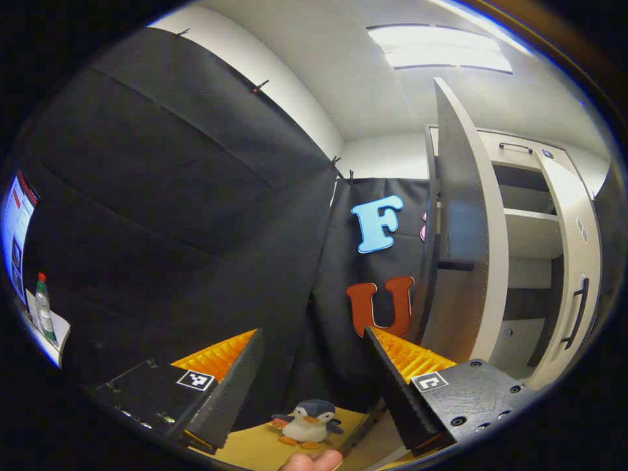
- Estimate how far from the lens the spot at pixel column 280, row 203 is. Report lengths in cm.
= 77.4
- Find which of the spot at pixel column 299, row 81 and the spot at pixel column 392, row 196 lies farther from the camera.
= spot at pixel column 299, row 81
- What distance is the spot at pixel column 347, row 185 from the camera at (cm)?
= 119.9
- Need depth of the spot at pixel column 392, row 127 from the camera. Report lengths in cm.
= 177.1
- Let me check the distance from the spot at pixel column 347, row 185 to the spot at pixel column 392, row 196. Report lengths in cm.
= 30.5
- Between the spot at pixel column 299, row 81 and the spot at pixel column 392, row 127, how far is it (cm)?
= 105.8
